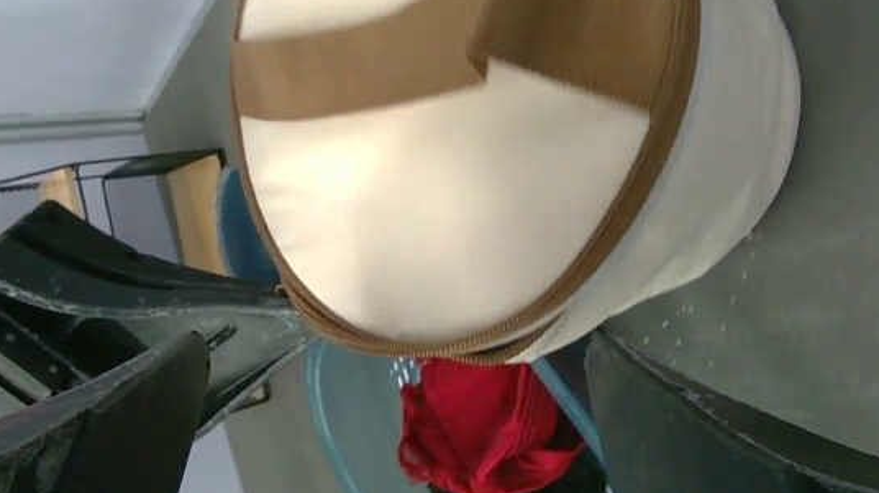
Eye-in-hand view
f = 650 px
Looking at the image, how far left or right of the fingertips is the brown webbing strap at pixel [538, 13] in cm? Roughly is fine. Answer in JSON. Positive means right.
Answer:
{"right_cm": 3}
Is the bag at pixel [443, 108] positioned less than 3 cm from the arm's fingertips? Answer in JSON.
Answer:
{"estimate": false}
Where along the depth axis is the brown webbing strap at pixel [538, 13], counting from the camera in cm? Roughly is fine. Answer in JSON.
Answer:
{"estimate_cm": 15}
